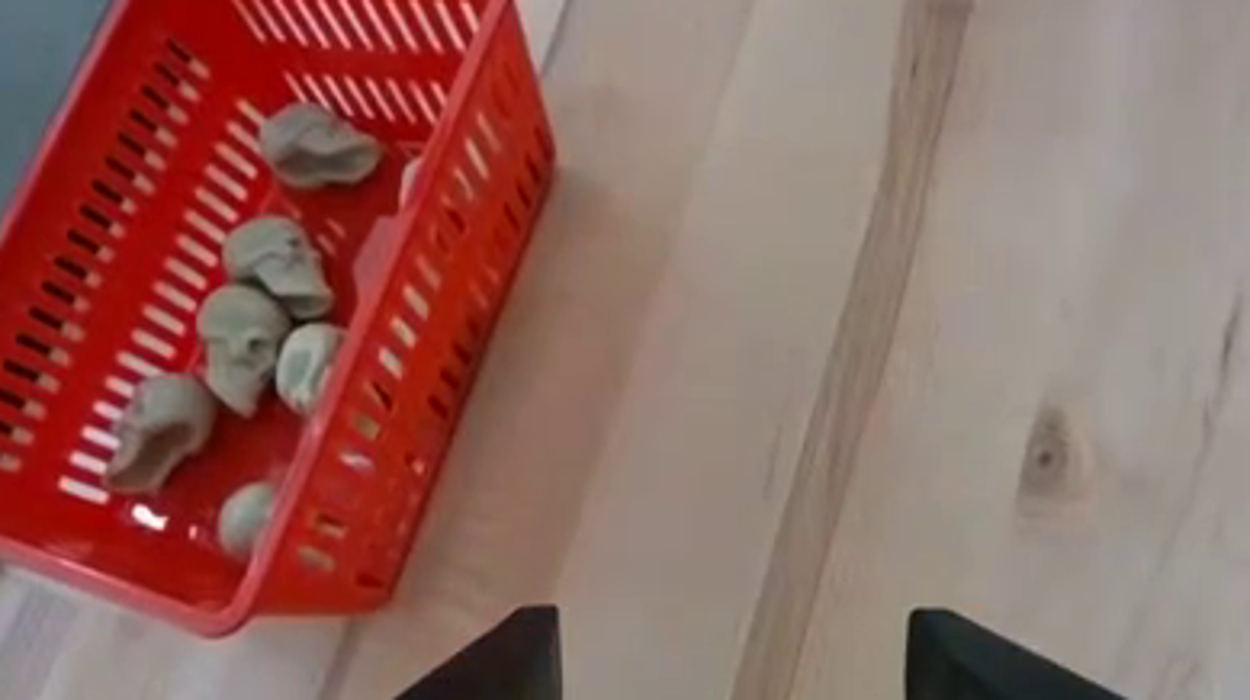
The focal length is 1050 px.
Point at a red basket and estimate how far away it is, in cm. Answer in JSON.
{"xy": [56, 489], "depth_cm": 25.5}
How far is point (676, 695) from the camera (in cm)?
21.2
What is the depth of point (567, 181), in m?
0.26
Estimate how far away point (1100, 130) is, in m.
0.22
